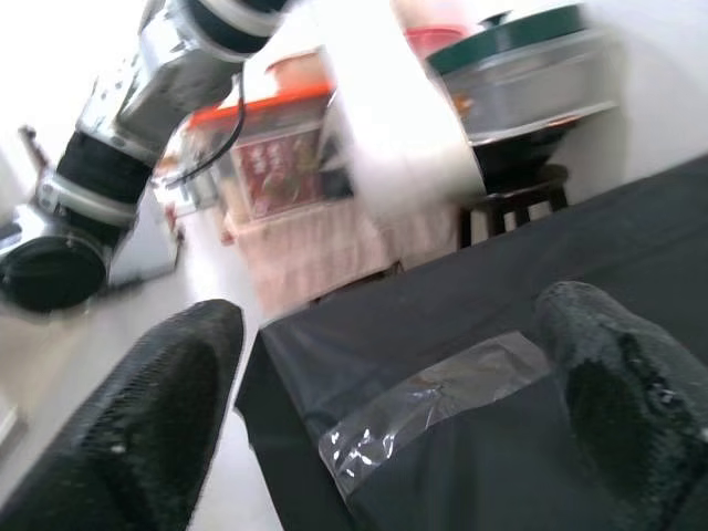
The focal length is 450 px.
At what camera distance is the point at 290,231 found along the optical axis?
1.087 metres

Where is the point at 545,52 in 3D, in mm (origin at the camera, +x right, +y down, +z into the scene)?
(373, -403, 864)

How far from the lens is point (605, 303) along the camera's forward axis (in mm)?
85

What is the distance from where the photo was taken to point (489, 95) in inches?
36.45

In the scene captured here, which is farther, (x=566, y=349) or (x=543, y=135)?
(x=543, y=135)

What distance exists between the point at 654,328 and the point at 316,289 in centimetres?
107.4

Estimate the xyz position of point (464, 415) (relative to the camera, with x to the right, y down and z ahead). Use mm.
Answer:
(82, 114, 331)

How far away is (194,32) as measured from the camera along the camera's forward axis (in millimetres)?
267

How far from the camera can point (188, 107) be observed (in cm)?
31.2

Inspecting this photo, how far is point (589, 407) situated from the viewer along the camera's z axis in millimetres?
78

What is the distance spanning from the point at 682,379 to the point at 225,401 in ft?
0.249

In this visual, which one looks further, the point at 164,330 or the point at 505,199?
the point at 505,199

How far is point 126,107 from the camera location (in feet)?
0.969

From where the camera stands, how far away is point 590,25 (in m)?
0.857

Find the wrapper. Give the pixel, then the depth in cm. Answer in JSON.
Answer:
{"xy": [433, 404], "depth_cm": 34.7}

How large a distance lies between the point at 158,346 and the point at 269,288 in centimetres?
105.0

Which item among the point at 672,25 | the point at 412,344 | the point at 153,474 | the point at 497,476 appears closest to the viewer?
the point at 153,474

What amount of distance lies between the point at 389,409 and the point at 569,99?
77.3 centimetres
